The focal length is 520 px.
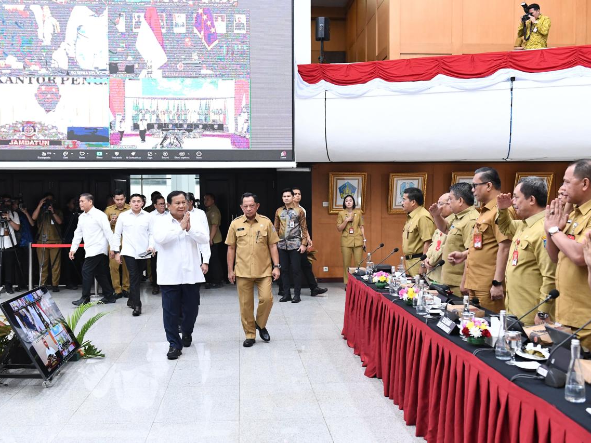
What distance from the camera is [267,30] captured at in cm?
677

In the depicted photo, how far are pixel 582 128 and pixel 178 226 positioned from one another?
229 inches

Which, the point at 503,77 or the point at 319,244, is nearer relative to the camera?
the point at 503,77

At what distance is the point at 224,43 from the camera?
671 cm

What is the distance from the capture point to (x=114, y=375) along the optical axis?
424 centimetres

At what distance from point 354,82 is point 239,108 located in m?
1.78

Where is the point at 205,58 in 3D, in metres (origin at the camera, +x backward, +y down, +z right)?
(-6.70, -2.08, -1.14)

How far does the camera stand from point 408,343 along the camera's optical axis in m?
3.29

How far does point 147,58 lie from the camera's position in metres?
6.62

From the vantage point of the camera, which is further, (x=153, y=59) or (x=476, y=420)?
(x=153, y=59)

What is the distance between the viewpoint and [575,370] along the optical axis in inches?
70.3

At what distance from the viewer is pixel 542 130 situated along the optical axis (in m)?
7.36

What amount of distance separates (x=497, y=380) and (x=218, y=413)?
1964mm

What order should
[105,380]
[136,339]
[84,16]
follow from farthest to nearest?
[84,16] > [136,339] > [105,380]

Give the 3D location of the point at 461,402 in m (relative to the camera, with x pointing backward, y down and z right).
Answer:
(-2.47, 0.85, 0.78)

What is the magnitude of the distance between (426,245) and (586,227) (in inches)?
112

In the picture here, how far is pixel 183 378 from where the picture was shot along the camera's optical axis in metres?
4.16

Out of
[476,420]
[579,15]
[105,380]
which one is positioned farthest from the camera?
[579,15]

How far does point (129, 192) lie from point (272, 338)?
493 centimetres

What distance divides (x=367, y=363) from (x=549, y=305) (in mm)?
1620

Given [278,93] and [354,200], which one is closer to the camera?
[278,93]

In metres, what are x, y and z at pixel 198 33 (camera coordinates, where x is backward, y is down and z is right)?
(-6.68, -2.39, -1.23)

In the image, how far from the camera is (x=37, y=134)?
6.62 m
